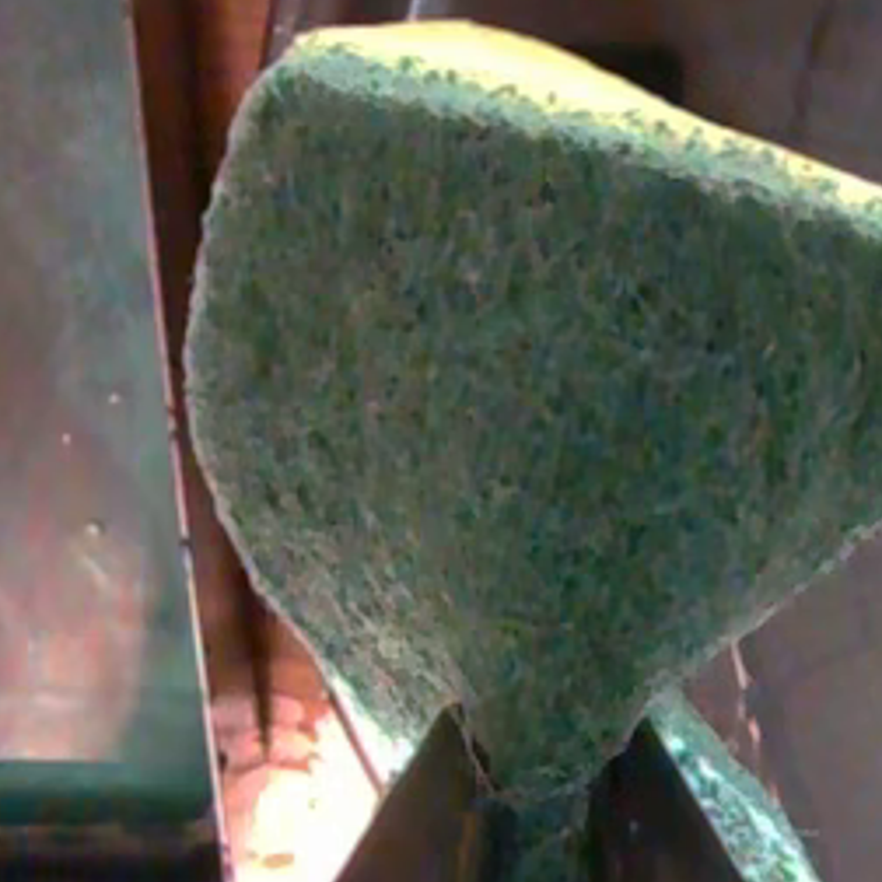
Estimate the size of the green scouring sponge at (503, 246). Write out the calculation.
Actual size ≈ 5.6 cm
Endpoints: (330, 33), (787, 595)
Apparent size = √((787 - 330)² + (595 - 33)²) = 724 px
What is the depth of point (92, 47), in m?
0.190
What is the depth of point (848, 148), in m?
0.186
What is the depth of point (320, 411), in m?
0.092
